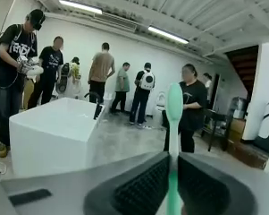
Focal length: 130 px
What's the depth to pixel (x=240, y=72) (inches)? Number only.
108.5
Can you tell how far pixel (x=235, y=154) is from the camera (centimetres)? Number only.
205.1
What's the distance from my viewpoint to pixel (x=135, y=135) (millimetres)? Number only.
2697
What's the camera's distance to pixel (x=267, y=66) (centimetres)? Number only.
165.7
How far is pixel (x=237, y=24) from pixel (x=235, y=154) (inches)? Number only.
100.4
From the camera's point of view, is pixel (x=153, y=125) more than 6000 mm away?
No.
